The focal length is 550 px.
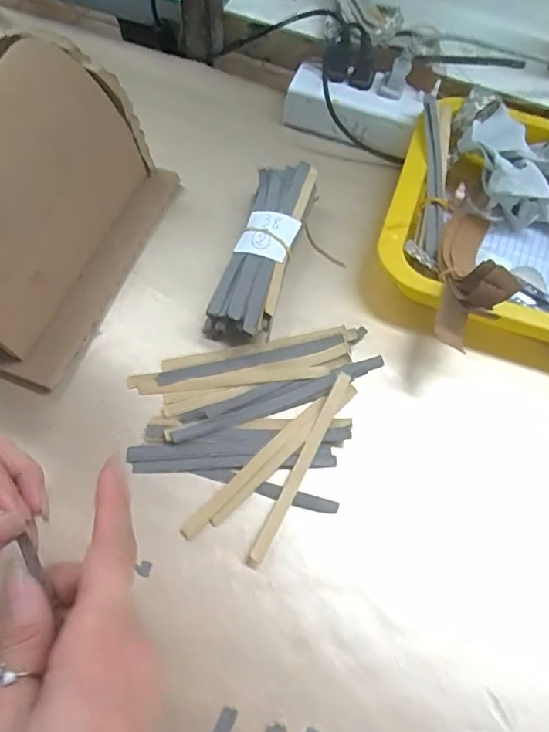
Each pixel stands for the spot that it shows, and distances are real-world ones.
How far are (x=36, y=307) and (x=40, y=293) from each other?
1.1cm

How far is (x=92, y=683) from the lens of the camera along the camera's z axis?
0.186 metres

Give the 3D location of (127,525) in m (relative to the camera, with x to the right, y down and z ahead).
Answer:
(-0.062, 0.066, 0.226)

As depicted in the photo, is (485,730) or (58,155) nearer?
(485,730)

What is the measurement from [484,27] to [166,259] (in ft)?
1.285

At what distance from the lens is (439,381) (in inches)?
15.67

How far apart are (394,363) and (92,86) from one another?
0.933 ft

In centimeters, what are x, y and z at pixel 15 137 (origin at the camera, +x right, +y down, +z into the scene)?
(-18.4, -16.2, 36.9)

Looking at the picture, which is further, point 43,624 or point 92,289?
point 92,289

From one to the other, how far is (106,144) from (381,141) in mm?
230

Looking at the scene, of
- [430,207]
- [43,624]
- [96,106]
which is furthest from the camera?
[430,207]

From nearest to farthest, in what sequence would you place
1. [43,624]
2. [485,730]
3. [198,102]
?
[43,624], [485,730], [198,102]

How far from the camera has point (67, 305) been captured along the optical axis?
0.386 meters

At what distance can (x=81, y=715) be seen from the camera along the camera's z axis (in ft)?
0.597

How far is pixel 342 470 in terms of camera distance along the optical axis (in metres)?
0.367

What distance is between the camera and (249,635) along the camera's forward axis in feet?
1.065

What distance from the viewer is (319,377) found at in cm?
38.5

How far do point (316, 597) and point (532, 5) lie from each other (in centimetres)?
56.4

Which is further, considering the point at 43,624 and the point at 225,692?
the point at 225,692

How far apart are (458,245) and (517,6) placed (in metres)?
0.295

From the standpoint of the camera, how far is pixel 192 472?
358 millimetres

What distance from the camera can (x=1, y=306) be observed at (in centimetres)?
33.6

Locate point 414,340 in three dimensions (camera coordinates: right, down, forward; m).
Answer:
(0.101, -0.020, 0.406)
